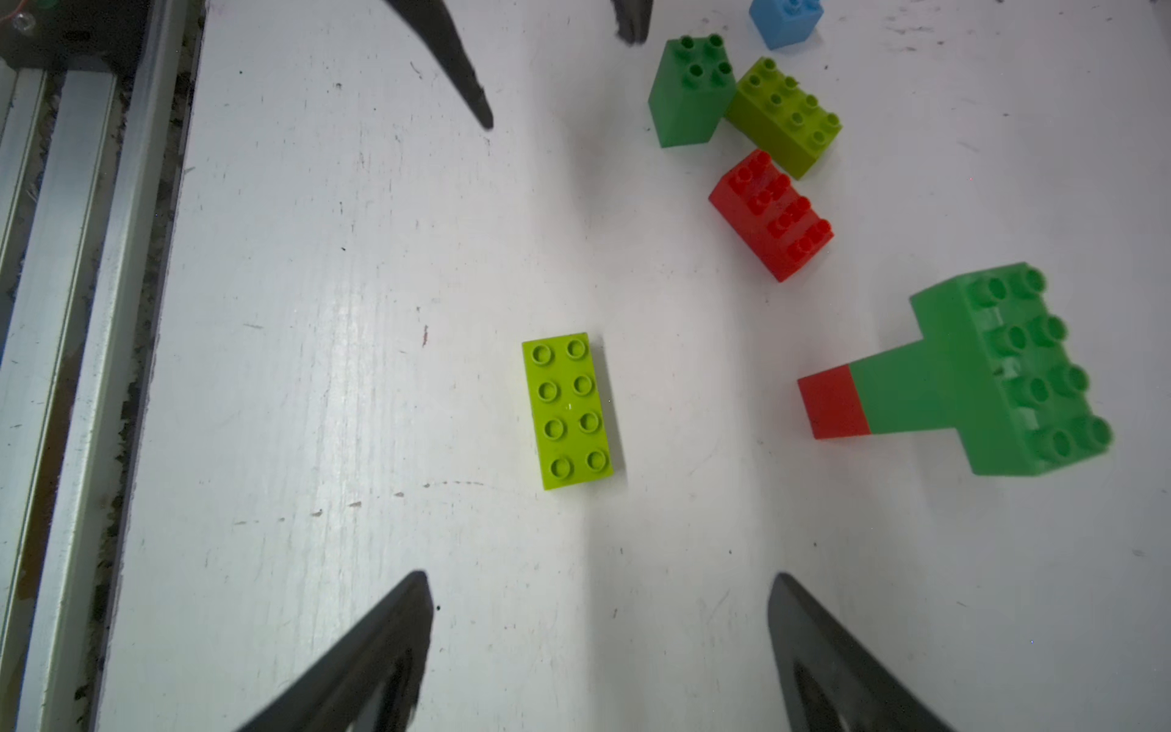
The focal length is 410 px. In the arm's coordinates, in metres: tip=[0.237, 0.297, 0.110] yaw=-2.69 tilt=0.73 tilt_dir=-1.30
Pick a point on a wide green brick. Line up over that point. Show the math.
Wide green brick: pixel (558, 359)
Where the gripper would land: (556, 536)
Error right in the image ≈ -0.004 m
Error up in the image ≈ 0.075 m
Image right, in the arm's axes = (cos(yaw), sin(yaw)) = (cos(-2.69), sin(-2.69)) = (-0.900, -0.436)
Image up, in the arm's axes = (-sin(yaw), cos(yaw)) = (0.436, -0.900)
Move = error right × image right + error up × image up = -0.004 × (-0.900, -0.436) + 0.075 × (0.436, -0.900) = (0.036, -0.066) m
Goal = tip + move = (0.237, 0.297) + (0.036, -0.066) = (0.273, 0.231) m
Distance to move = √(0.036² + (-0.066)²) = 0.075 m
Lined up already (within 0.02 m)? 0.075 ≥ 0.02, so no
